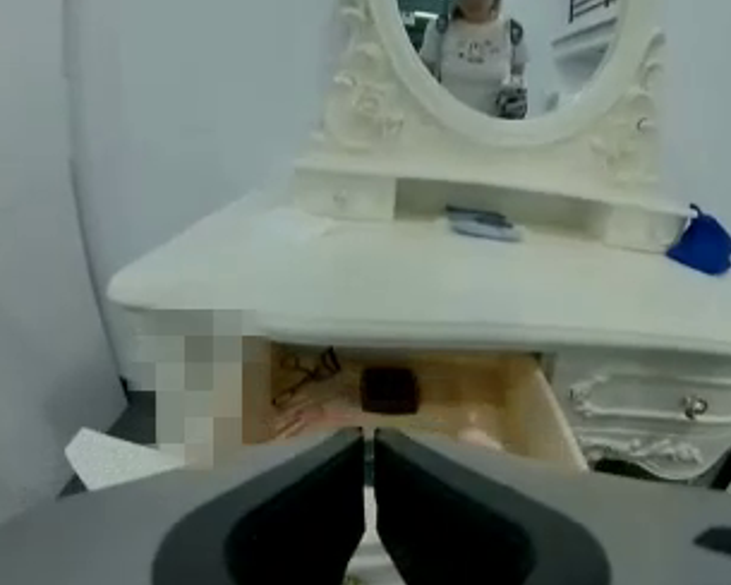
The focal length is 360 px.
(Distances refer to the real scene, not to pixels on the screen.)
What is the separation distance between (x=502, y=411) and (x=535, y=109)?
21.52 inches

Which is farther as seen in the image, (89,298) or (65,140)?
(89,298)

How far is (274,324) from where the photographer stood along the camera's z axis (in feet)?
1.074

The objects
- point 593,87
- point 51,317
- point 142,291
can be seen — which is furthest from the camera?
point 51,317

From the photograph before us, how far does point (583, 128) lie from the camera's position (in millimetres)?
580

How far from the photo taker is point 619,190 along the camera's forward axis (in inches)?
23.02

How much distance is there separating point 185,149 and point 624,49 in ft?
3.008

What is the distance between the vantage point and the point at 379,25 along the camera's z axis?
52.8 cm

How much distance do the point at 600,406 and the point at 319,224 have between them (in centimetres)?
46.2

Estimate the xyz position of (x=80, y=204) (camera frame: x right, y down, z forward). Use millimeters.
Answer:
(-748, -213, 789)

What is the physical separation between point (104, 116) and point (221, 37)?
351mm

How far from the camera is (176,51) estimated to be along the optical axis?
1.972 feet

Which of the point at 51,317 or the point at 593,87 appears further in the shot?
the point at 51,317

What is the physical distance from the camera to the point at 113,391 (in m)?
1.052

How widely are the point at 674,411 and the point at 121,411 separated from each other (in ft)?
4.742

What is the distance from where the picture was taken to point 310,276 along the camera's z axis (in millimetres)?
401

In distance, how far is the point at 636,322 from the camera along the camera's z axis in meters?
0.354

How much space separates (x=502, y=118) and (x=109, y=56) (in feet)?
2.810

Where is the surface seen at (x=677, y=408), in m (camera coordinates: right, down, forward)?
(0.391, 0.157, 0.369)

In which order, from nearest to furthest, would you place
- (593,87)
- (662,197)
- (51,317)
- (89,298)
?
(593,87)
(662,197)
(51,317)
(89,298)

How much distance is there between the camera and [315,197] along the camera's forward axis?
571 mm

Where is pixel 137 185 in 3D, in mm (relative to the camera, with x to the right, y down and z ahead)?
(-539, -242, 750)

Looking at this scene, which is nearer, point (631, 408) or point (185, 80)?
point (631, 408)
